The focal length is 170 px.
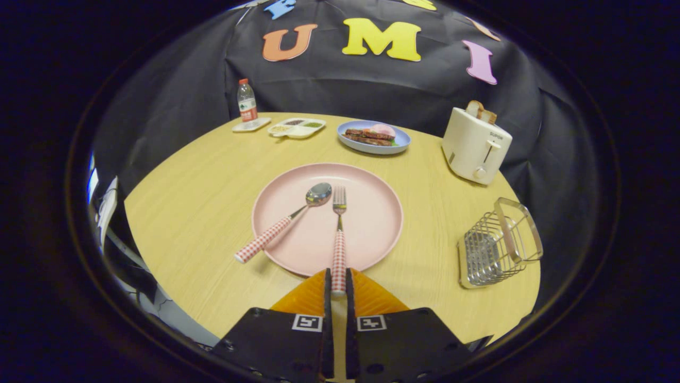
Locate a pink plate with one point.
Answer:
(372,223)

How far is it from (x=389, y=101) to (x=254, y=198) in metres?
0.68

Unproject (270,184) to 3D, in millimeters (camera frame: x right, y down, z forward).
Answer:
(-112, -18, 242)

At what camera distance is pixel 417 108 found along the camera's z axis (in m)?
0.60

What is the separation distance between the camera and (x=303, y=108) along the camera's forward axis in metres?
0.71

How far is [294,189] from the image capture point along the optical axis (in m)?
0.27

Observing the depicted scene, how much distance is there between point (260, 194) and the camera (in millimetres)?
223

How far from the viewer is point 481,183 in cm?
34.0

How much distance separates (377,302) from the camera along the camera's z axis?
0.08 metres

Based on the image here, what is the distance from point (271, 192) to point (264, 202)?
0.92 inches

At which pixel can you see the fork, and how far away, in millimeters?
(339, 239), 190 millimeters

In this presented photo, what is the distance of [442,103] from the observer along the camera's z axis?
1.781 feet

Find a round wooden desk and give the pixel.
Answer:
(202, 202)

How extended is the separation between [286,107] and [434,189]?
2.588 ft

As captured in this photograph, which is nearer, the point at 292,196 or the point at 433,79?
the point at 292,196

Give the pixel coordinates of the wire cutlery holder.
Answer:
(496,244)

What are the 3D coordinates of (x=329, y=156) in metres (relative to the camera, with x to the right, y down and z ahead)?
(-0.035, -0.102, 0.383)

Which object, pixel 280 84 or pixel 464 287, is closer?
pixel 464 287

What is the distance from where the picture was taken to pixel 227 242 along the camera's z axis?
0.19 m

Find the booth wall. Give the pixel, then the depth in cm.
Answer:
(372,90), 59.3 cm

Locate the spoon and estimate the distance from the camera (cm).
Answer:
(289, 219), 20.2 cm

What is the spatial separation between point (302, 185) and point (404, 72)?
69.0 cm

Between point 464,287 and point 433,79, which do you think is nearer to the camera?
point 464,287
